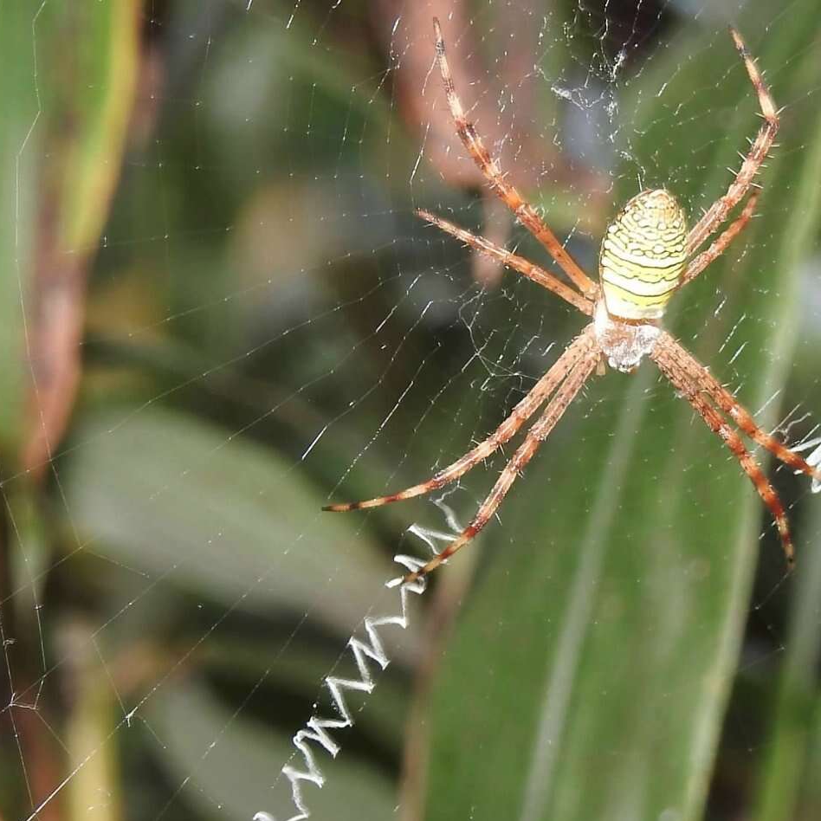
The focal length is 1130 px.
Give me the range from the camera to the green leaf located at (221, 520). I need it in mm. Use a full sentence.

In camera coordinates, the green leaf located at (221, 520) has a depth of 87 mm.

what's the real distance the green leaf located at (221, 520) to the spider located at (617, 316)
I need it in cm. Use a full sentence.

Between the green leaf located at (221, 520) and the spider located at (617, 316), the distance is 3.8 cm.

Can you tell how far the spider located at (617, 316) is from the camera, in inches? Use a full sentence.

The distance from the camera to the spider located at (617, 316) is 3.9 in.

